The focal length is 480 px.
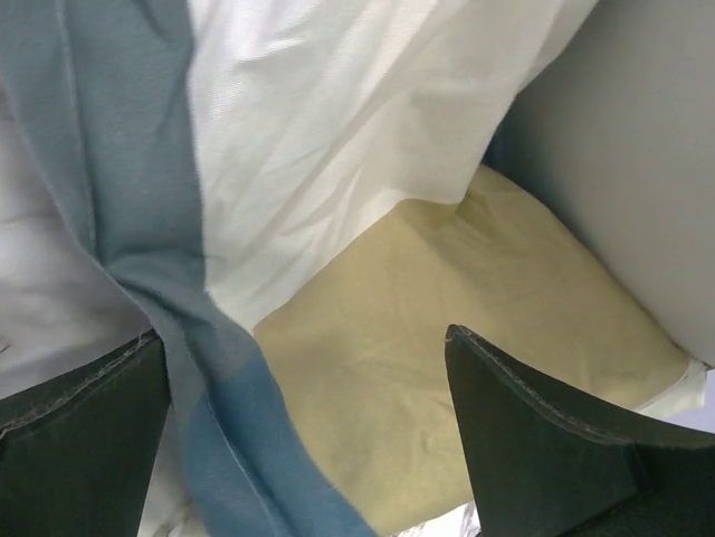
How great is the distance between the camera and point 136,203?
0.137 metres

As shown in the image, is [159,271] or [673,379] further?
[673,379]

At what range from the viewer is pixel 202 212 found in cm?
15.0

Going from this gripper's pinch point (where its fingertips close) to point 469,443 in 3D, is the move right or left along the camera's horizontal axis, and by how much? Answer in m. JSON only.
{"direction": "right", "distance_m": 0.043}

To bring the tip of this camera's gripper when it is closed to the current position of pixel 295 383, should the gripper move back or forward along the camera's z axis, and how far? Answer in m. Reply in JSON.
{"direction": "forward", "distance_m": 0.046}

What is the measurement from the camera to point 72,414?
8.4 cm

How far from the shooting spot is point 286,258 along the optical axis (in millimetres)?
189

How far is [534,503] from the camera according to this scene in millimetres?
87

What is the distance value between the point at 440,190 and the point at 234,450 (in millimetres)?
144

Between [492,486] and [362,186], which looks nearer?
[492,486]

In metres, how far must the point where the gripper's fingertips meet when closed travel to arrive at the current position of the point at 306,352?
0.052

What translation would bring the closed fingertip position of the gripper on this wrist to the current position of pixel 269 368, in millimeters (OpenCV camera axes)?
(-21, 19, 42)

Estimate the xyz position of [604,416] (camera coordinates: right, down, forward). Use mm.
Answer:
(40, 24, 80)

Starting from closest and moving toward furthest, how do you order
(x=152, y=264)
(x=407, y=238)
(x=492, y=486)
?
(x=492, y=486) → (x=152, y=264) → (x=407, y=238)

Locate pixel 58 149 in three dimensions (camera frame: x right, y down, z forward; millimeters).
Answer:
(-81, -32, 126)

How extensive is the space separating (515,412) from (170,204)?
109mm

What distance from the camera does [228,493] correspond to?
16.6cm

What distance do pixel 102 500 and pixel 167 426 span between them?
8.9 centimetres

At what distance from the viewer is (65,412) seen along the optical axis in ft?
0.269

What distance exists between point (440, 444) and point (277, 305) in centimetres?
8.8

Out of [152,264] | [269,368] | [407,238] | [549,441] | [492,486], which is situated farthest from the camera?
[407,238]

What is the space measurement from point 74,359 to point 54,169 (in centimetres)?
6.4

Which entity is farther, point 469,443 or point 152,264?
point 152,264

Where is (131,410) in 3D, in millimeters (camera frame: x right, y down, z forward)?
(-53, 33, 110)

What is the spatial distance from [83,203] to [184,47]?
0.052m

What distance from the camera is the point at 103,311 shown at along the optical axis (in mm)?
164

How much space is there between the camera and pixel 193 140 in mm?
135
